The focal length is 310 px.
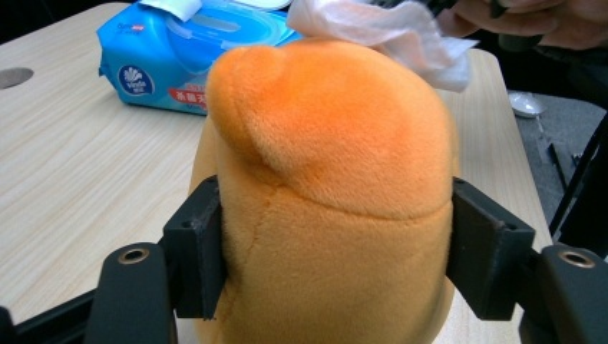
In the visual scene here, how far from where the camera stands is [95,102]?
302mm

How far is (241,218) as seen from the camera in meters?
0.069

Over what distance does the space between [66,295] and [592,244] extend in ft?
1.816

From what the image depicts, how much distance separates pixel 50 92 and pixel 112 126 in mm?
103

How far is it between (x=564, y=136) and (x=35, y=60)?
5.617ft

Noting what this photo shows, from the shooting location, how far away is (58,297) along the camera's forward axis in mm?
169

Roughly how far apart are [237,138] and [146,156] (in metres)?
0.219

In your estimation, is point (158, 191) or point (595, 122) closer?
point (158, 191)

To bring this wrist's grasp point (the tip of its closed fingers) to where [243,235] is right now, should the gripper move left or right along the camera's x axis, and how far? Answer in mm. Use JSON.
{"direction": "left", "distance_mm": 23}

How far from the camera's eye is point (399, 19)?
0.085 m

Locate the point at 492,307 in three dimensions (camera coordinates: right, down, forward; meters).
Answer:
(0.041, 0.030, 0.068)

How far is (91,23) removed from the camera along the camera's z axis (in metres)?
0.444

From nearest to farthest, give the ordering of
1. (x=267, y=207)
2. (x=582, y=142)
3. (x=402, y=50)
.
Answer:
(x=267, y=207) → (x=402, y=50) → (x=582, y=142)

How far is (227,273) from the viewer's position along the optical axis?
0.253 ft

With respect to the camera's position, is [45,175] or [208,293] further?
[45,175]

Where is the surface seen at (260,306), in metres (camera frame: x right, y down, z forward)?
(-0.010, 0.030, 0.070)

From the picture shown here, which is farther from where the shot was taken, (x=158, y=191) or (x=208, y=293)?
(x=158, y=191)

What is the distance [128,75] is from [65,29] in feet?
0.879

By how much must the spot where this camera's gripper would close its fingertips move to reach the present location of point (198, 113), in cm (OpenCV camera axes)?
(-10.5, -6.0, 16.8)

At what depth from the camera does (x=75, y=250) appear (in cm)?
18.9

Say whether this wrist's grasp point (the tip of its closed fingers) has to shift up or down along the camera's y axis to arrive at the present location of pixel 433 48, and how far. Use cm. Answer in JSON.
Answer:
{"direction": "up", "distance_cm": 4.3}

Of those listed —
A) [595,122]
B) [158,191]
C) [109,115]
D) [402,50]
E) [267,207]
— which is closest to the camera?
[267,207]

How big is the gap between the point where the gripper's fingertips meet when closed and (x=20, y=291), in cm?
18.5

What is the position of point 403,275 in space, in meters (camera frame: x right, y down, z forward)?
(0.021, 0.022, 0.065)

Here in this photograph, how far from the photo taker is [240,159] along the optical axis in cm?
6.5

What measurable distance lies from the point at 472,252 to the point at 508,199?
18.7cm

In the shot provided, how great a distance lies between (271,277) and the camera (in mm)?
67
